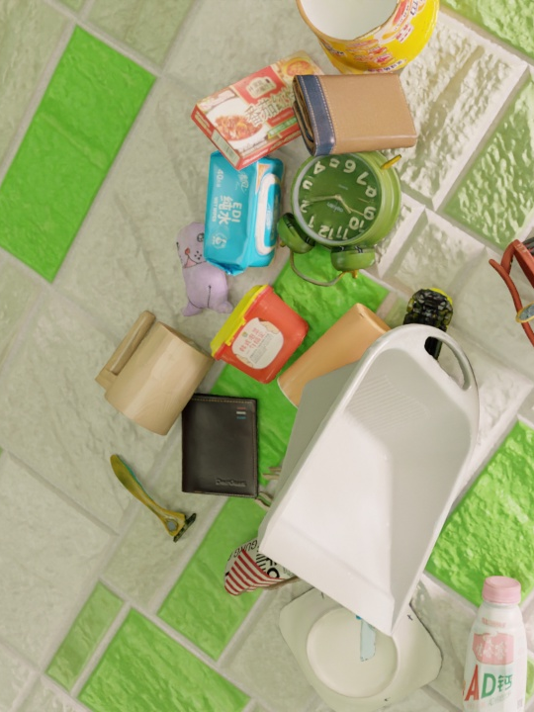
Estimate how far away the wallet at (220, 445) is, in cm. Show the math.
Opposite edges: (220, 395), (220, 495)
Physical span parallel to the image plane ≈ 11.8 cm
Apparent span = 495 − 395 = 100 px
Focal length ≈ 910 px
Depth = focal length × physical span ÷ apparent span = 910 × 11.8 ÷ 100 = 107.4 cm
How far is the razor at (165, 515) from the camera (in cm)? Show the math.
Opposite edges: (113, 454), (184, 532)
Physical span parallel to the image plane ≈ 12.8 cm
Apparent span = √((184 − 113)² + (532 − 454)²) = 105 px
Depth = focal length × physical span ÷ apparent span = 910 × 12.8 ÷ 105 = 110.9 cm
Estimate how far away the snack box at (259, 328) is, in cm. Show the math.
Opposite edges: (271, 287), (215, 359)
Physical span parallel to the image plane ≈ 10.1 cm
Apparent span = √((271 − 215)² + (359 − 287)²) = 91 px
Depth = focal length × physical span ÷ apparent span = 910 × 10.1 ÷ 91 = 101.0 cm
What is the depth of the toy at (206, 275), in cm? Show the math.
Opposite edges: (193, 222), (201, 312)
Physical span parallel to the image plane ≈ 10.3 cm
Apparent span = √((201 − 193)² + (312 − 222)²) = 90 px
Depth = focal length × physical span ÷ apparent span = 910 × 10.3 ÷ 90 = 104.1 cm
